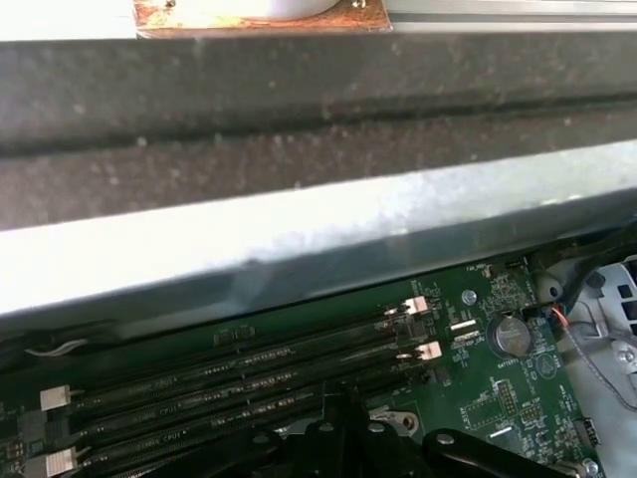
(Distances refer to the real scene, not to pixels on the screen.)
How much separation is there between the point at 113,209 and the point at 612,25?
44.9 centimetres

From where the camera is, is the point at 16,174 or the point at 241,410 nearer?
the point at 16,174

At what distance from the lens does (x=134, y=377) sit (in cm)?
15.4

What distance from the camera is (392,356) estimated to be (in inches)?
6.99

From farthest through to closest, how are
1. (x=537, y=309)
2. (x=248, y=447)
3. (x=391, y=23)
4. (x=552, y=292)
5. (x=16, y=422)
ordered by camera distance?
(x=391, y=23), (x=552, y=292), (x=537, y=309), (x=16, y=422), (x=248, y=447)

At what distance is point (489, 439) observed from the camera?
184mm

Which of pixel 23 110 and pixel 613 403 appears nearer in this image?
pixel 23 110

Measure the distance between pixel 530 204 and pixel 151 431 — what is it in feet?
0.526

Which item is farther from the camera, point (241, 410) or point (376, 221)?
point (241, 410)

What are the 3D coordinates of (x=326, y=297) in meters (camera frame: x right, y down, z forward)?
(0.004, 0.025, 0.180)

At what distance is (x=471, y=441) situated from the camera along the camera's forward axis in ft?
0.320

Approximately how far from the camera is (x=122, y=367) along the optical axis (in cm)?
15.5

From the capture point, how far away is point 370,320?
6.98 inches

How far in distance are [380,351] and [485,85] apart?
154 mm

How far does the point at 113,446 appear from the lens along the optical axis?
14.5cm

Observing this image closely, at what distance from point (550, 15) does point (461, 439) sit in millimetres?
358

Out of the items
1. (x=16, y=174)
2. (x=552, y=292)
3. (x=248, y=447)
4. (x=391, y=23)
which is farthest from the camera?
(x=391, y=23)

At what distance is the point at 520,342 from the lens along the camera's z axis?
196mm

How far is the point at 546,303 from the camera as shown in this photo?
20.7cm

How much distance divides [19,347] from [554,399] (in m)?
0.233

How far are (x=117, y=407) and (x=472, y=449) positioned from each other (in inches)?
5.02

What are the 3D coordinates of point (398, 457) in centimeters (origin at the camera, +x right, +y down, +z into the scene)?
(1.8, 4.9, 8.9)

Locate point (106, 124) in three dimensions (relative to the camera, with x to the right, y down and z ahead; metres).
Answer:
(-0.014, -0.008, 0.026)
